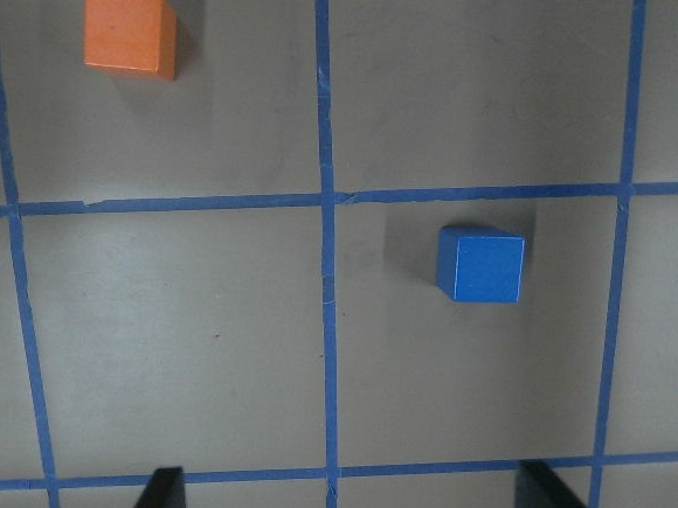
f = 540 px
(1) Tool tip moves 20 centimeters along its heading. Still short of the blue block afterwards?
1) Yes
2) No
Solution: 1)
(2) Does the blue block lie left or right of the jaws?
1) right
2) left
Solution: 1)
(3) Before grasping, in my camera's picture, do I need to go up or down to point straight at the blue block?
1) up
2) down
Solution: 1)
